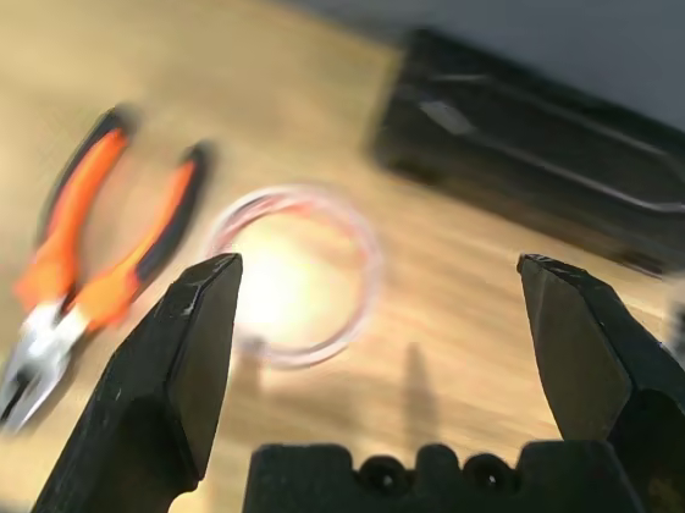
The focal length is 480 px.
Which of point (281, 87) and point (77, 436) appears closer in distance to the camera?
point (77, 436)

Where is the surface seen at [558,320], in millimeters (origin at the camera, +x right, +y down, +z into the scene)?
(48, 14, 106)

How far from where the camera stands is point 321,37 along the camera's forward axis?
0.917 feet

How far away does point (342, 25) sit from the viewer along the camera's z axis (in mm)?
278

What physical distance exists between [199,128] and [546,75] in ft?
0.624

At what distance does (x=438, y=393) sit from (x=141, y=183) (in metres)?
0.185

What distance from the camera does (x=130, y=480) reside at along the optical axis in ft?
0.235

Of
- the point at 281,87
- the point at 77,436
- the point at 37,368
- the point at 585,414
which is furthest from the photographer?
the point at 281,87

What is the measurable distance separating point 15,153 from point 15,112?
22 millimetres

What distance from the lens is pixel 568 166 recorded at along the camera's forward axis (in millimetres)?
245

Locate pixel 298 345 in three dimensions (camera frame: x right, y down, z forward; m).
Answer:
(-0.022, 0.044, 0.240)

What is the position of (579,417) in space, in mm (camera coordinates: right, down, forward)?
(46, 31, 94)

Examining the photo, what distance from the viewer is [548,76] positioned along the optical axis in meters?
0.259

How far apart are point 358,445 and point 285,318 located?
0.071 metres

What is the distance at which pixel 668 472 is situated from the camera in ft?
0.241

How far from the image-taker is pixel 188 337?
8.9cm

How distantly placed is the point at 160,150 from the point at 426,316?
16.4cm

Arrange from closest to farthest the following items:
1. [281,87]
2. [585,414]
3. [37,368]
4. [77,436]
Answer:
[77,436], [585,414], [37,368], [281,87]

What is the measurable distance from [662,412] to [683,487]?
10mm

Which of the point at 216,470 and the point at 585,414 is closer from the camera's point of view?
the point at 585,414

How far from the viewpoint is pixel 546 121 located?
0.249 meters

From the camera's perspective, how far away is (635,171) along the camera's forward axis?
0.251 metres

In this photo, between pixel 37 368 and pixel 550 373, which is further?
pixel 37 368
